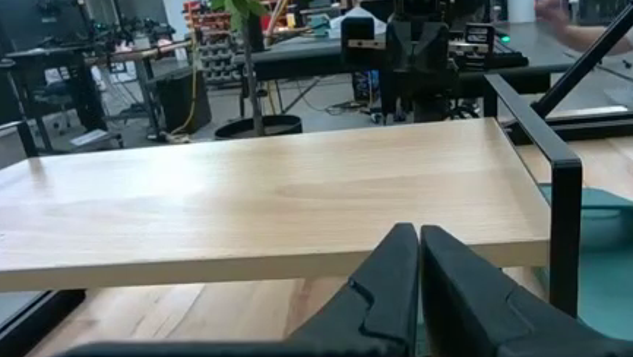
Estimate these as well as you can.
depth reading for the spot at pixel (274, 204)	284 millimeters.
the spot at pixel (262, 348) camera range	36 millimeters.
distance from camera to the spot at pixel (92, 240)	271 millimeters.
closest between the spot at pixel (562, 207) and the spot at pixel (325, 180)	The spot at pixel (562, 207).
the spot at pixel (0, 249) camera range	279 millimeters.
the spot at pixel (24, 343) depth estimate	453 millimeters.
